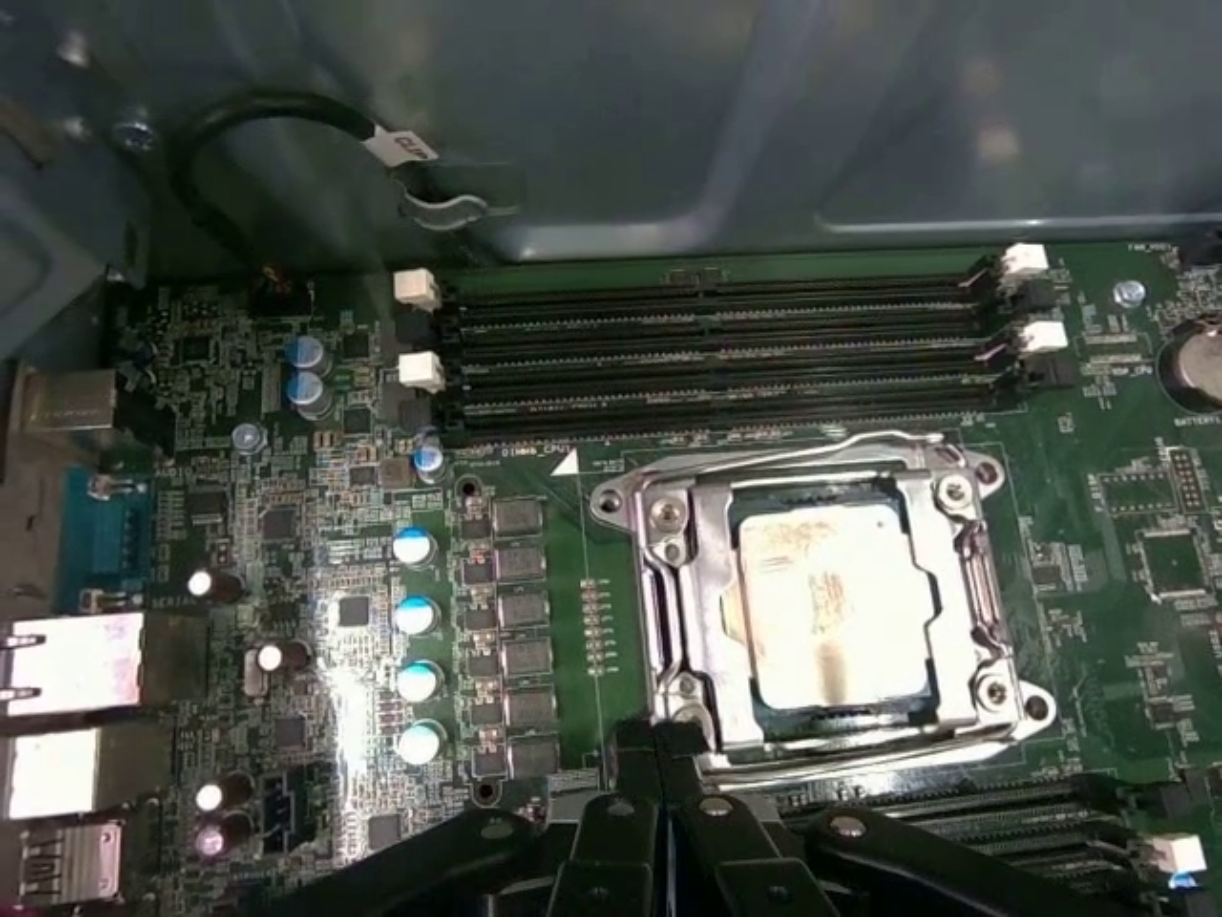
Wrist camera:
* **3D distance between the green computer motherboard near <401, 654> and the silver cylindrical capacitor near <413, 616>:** 1.2 centimetres
